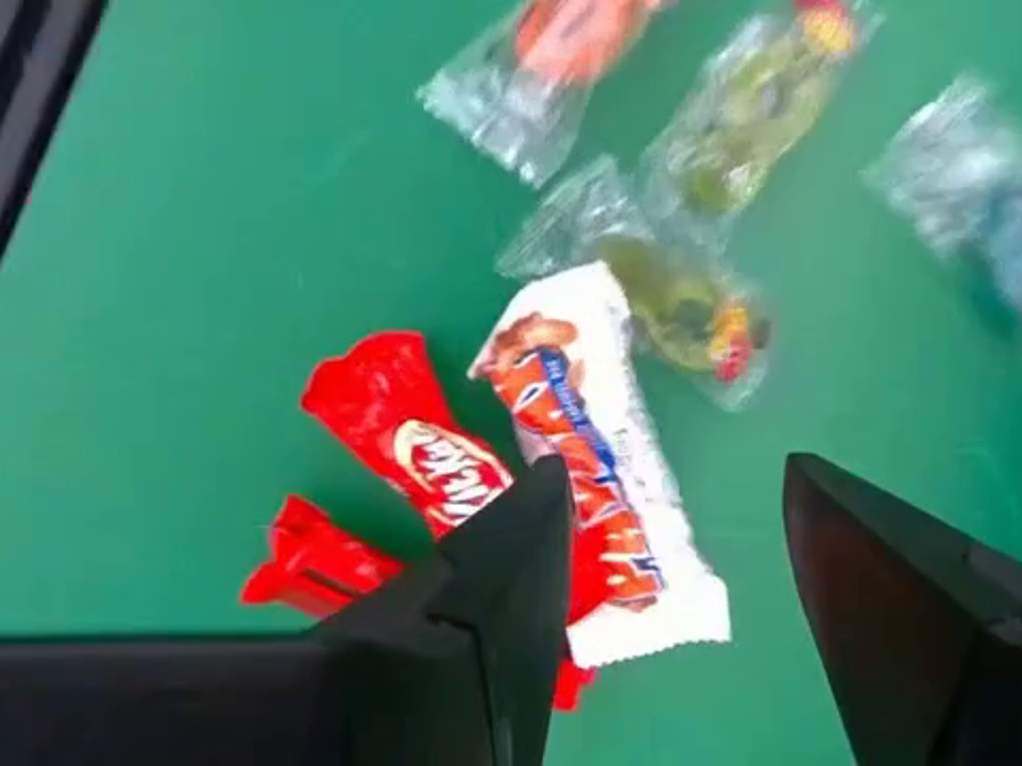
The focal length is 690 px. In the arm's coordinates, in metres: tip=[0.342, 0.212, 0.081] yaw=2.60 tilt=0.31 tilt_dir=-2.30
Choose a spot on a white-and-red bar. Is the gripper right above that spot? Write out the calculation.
White-and-red bar: at (595, 458)
Going straight down, the gripper lands at: (639, 447)
Gap right in the image ≈ -0.011 m
Gap up in the image ≈ -0.002 m
Image right, in the arm's axes = (cos(yaw), sin(yaw)) = (cos(2.60), sin(2.60)) = (-0.857, 0.516)
Image up, in the arm's axes = (-sin(yaw), cos(yaw)) = (-0.516, -0.857)
Move = gap right · image right + gap up · image up = -0.011 · (-0.857, 0.516) + (-0.002) · (-0.516, -0.857) = (0.010, -0.004) m
New position = tip + move = (0.342, 0.212) + (0.010, -0.004) = (0.352, 0.208) m
Distance to move = √(0.010² + (-0.004)²) = 0.011 m
Lined up (within 0.02 m)? 0.011 < 0.02, so yes
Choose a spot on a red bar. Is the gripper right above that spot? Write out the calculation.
Red bar: at (401, 437)
Going straight down, the gripper lands at: (639, 447)
Gap right in the image ≈ -0.056 m
Gap up in the image ≈ 0.002 m
Image right, in the arm's axes = (cos(yaw), sin(yaw)) = (cos(2.60), sin(2.60)) = (-0.857, 0.516)
Image up, in the arm's axes = (-sin(yaw), cos(yaw)) = (-0.516, -0.857)
Move = gap right · image right + gap up · image up = -0.056 · (-0.857, 0.516) + 0.002 · (-0.516, -0.857) = (0.047, -0.031) m
New position = tip + move = (0.342, 0.212) + (0.047, -0.031) = (0.389, 0.181) m
Distance to move = √(0.047² + (-0.031)²) = 0.056 m
Lined up (within 0.02 m)? 0.056 ≥ 0.02, so no
